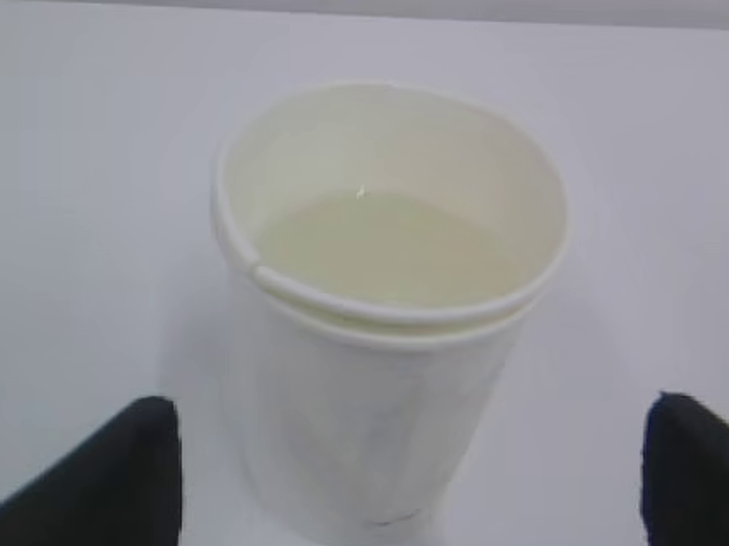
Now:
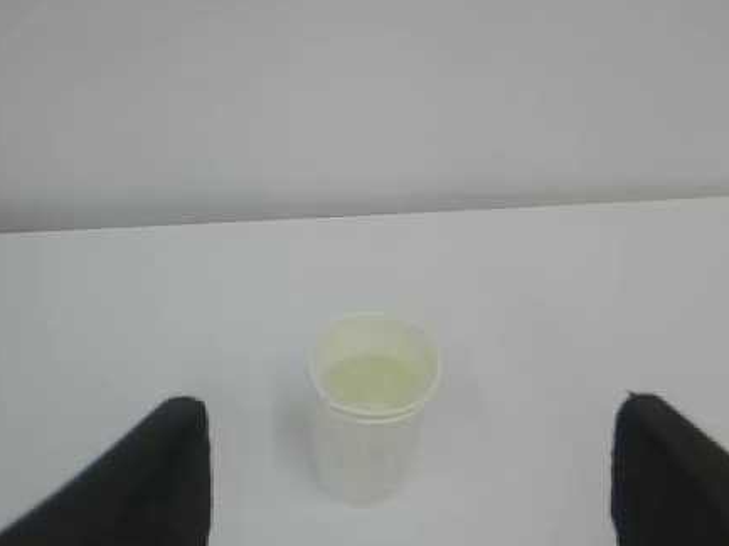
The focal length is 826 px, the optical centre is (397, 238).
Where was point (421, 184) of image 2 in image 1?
[449, 1]
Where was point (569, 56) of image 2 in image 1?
out of view
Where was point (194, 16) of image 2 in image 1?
out of view
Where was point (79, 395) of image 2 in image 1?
out of view
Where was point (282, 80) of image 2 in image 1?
out of view
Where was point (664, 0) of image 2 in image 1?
out of view
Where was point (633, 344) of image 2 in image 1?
out of view
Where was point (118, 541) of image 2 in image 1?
on the gripper
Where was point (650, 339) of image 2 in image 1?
out of view
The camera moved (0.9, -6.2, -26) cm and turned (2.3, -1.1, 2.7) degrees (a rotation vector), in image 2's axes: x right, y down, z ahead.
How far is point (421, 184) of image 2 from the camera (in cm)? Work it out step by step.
In image 1: (449, 1)
Lens distortion: small
With the camera's turn undone = (449, 1) rotated by (-2.3, 1.1, -2.7) degrees = (454, 34)
Disparity in y = 34 - 184 = -150 px
Pixels from centre = 34 - 238 = -204 px
Depth = (focal length × move down - pixels from centre × move ahead) / disparity = (826 × (-6.2) - (-204) × (-26)) / (-150) = (-5121.2 - 5304) / (-150) = -10425.2 / (-150) = 69.5 cm
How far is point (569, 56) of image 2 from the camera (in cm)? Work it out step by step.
In image 1: out of view, so can't triangulate
Depth by eye ≈ 63.9 cm
